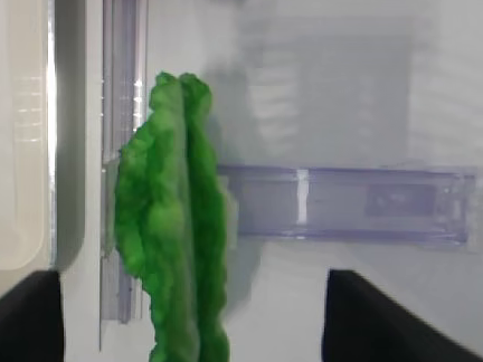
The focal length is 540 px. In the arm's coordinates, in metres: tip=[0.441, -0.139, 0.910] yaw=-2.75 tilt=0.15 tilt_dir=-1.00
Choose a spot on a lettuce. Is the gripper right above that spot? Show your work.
Lettuce: at (174, 278)
Going straight down, the gripper lands at: (192, 297)
Error right in the picture ~ -0.003 m
Error up in the picture ~ 0.005 m
Picture right, in the arm's axes = (cos(yaw), sin(yaw)) = (cos(-2.75), sin(-2.75)) = (-0.924, -0.382)
Picture up, in the arm's axes = (-sin(yaw), cos(yaw)) = (0.382, -0.924)
Move = error right * picture right + error up * picture up = -0.003 * (-0.924, -0.382) + 0.005 * (0.382, -0.924) = (0.005, -0.003) m
New position = tip + move = (0.441, -0.139) + (0.005, -0.003) = (0.446, -0.142) m
Length of the move = sqrt(0.005**2 + (-0.003)**2) = 0.006 m
Lined up (within 0.02 m)? 0.006 < 0.02, so yes
